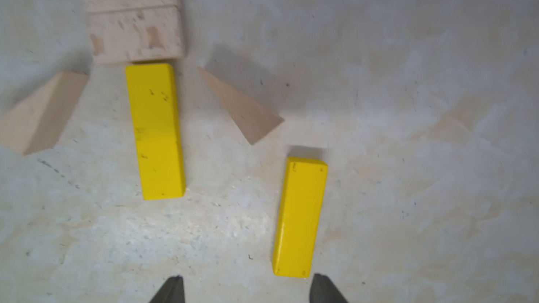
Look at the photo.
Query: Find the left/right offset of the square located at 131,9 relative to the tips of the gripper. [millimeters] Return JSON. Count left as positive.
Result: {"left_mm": 77}
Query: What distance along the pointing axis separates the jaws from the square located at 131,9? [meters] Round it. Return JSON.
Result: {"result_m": 0.11}
